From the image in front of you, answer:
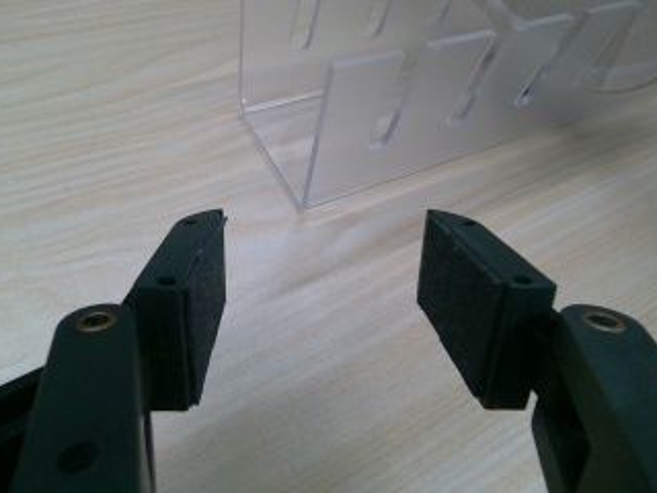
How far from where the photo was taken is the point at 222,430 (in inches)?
5.24

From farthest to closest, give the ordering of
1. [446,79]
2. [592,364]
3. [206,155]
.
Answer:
[206,155]
[446,79]
[592,364]

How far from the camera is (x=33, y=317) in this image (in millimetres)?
141

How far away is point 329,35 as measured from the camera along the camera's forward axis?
207 millimetres

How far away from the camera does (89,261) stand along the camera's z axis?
155 mm

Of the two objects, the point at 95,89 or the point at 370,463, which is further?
the point at 95,89

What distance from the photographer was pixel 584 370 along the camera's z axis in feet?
0.217

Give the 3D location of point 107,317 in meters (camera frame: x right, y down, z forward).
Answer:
(-0.037, 0.012, 0.072)

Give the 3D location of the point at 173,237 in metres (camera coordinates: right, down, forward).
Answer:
(-0.033, -0.002, 0.094)

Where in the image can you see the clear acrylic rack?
(395, 114)

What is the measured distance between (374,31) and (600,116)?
141 millimetres

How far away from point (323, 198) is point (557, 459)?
0.433 feet

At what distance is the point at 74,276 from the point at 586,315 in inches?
5.99

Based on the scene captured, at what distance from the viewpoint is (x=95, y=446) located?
0.160ft

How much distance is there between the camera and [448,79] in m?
0.163

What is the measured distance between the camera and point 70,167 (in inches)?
6.99

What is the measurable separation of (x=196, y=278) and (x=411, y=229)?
12.5 cm

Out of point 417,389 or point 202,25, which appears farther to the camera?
point 202,25
